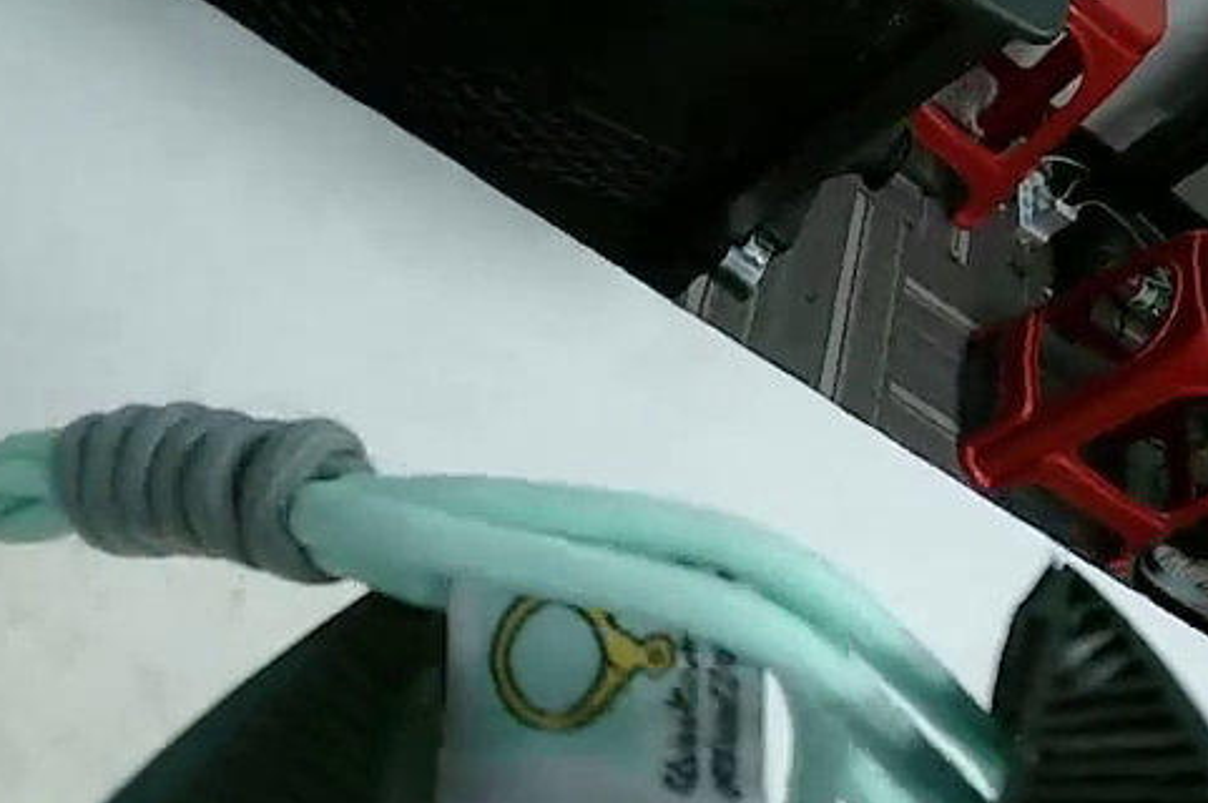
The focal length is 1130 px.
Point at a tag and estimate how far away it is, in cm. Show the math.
Pixel: (593, 723)
Endpoints: (449, 704), (762, 727)
Span in the image = sqrt((762 - 449)^2 + (727 - 704)^2) = 314 px
True span ≈ 3.0 cm
Distance = focal length * true span / span in the image = 1130 * 3.0 / 314 = 10.8 cm
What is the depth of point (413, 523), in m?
0.113
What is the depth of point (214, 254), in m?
0.445
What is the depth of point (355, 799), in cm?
9.4
